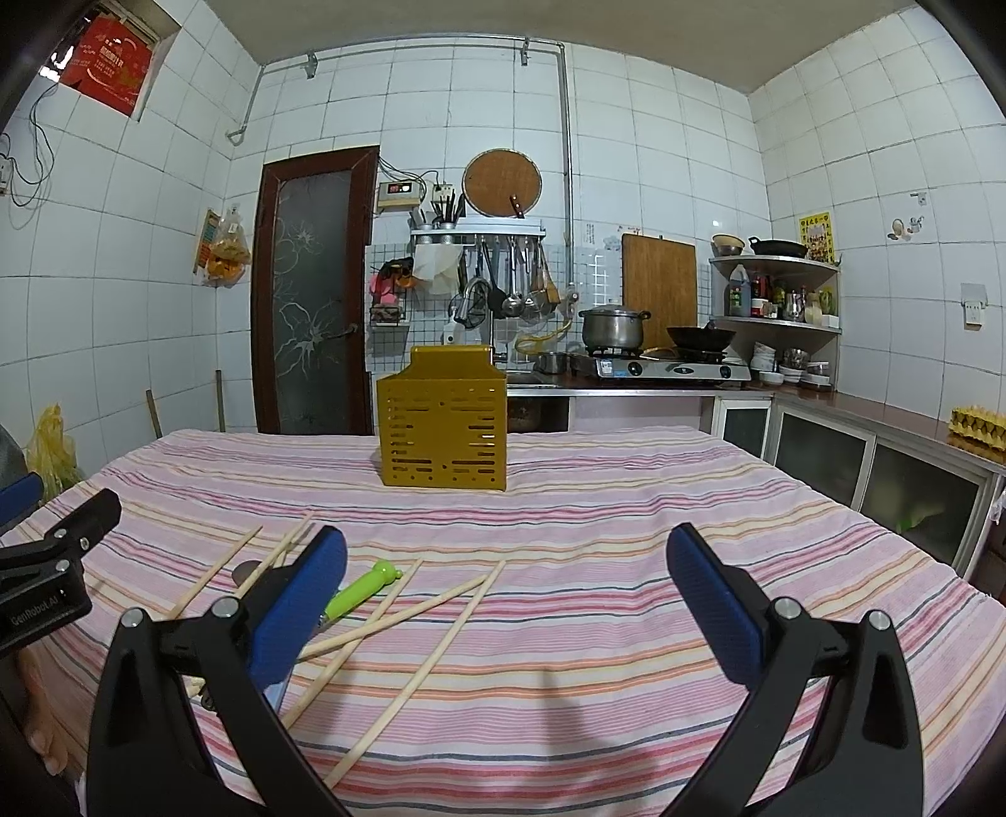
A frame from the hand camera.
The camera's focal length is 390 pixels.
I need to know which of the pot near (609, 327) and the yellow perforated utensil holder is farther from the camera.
The pot

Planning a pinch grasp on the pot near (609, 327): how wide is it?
Around 23.4 centimeters

